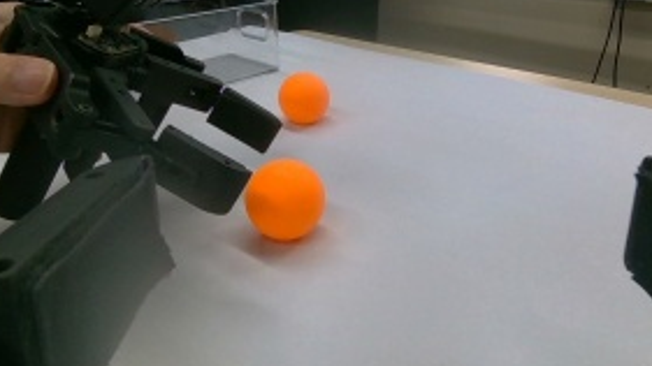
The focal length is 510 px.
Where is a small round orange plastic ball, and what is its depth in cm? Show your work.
Position in the image: (286, 191)
Edge pixels: (284, 158), (284, 239)
Apparent size = 239 - 158 = 81 px
Physical size ≈ 3.9 cm
Distance = focal length * physical size / apparent size = 510 * 3.9 / 81 = 24.6 cm
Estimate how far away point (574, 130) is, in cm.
36.7
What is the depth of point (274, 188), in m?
0.234
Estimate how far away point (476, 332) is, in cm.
19.6
